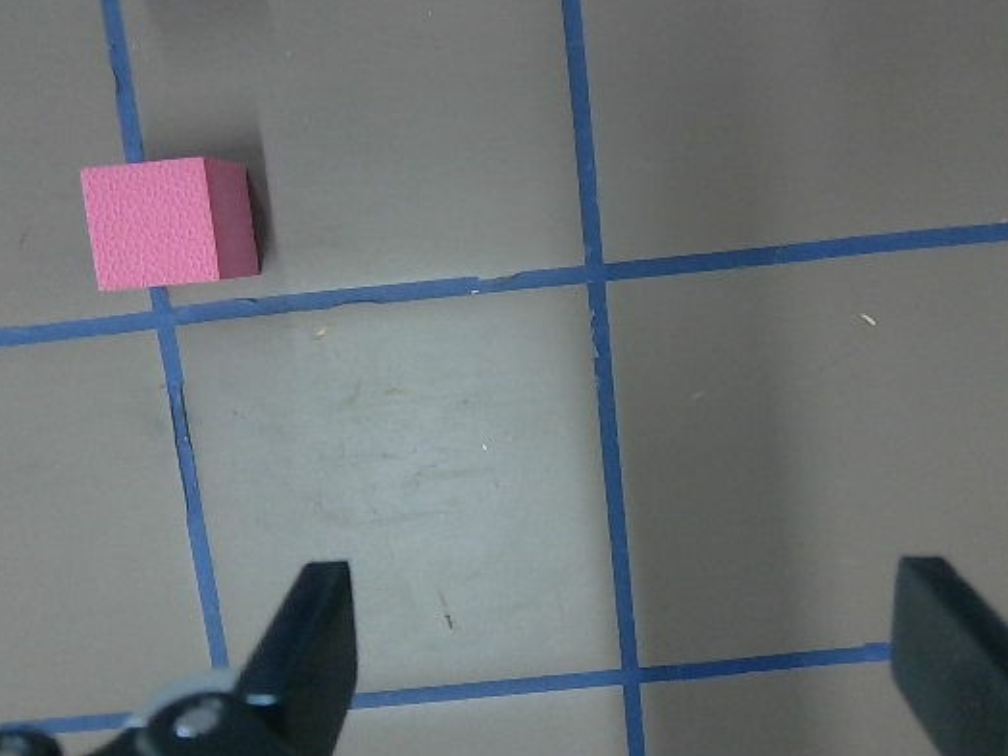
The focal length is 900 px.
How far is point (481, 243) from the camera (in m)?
0.490
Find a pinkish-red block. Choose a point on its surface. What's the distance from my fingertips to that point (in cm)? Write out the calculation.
Where the fingertips would meet: at (623, 575), depth ~ 15.9 cm
Pinkish-red block: at (168, 220), depth ~ 42.9 cm
Forward = object depth - fingertip depth = 42.9 - 15.9 = 27.0 cm
Right of the fingertips ~ -19.8 cm
Down from the fingertips ~ -10.4 cm
Total distance = sqrt(forward**2 + right**2 + down**2) = sqrt(27.0**2 + (-19.8)**2 + (-10.4)**2) = 35.1 cm
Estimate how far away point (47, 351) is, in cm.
50.2
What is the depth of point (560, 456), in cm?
51.0
